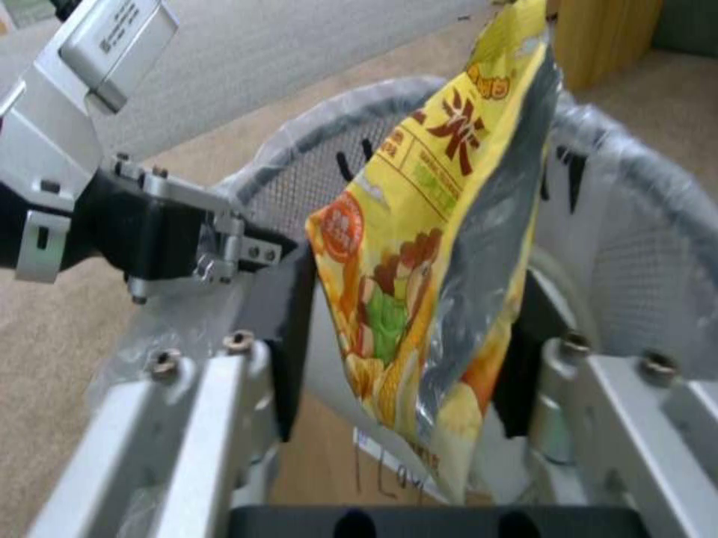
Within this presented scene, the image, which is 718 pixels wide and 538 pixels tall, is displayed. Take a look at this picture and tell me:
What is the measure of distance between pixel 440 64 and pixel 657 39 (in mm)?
602

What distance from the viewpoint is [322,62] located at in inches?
52.59

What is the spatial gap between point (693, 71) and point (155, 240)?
4.160 ft

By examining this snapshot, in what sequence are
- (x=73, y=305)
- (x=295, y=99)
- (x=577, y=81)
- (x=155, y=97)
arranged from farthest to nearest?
(x=155, y=97) → (x=295, y=99) → (x=577, y=81) → (x=73, y=305)

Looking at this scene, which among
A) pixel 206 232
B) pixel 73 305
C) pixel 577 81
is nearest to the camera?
pixel 206 232

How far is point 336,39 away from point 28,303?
120.1 cm

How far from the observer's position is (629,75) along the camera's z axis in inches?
37.61

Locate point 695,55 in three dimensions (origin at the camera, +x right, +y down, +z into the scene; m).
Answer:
(0.900, -0.427, 0.965)

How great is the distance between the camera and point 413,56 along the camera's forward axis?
4.033 ft

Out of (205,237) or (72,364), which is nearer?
(205,237)

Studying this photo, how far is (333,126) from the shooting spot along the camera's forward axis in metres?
0.192

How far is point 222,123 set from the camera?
1.154 meters

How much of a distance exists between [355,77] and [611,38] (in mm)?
717

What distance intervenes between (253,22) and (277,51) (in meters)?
0.397

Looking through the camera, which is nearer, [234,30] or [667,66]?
[667,66]

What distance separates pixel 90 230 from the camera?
0.436ft

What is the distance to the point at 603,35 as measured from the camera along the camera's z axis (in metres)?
0.905

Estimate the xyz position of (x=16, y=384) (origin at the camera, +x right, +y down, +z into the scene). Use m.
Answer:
(-0.595, 0.152, 0.619)

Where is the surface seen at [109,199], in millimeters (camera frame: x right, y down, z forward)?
(-91, -19, 130)

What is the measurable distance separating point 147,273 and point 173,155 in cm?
103.7

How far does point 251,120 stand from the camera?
1.098 meters

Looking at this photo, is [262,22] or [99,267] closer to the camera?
[99,267]

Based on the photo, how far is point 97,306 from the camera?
70.7cm
